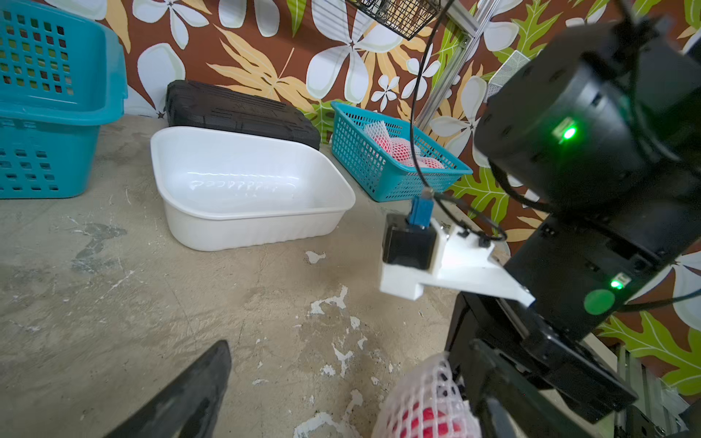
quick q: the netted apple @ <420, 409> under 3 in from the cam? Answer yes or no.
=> no
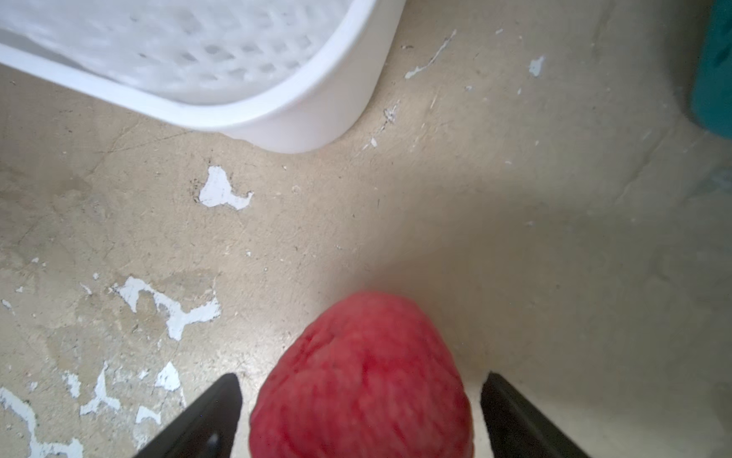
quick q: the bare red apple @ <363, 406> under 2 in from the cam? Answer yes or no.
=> no
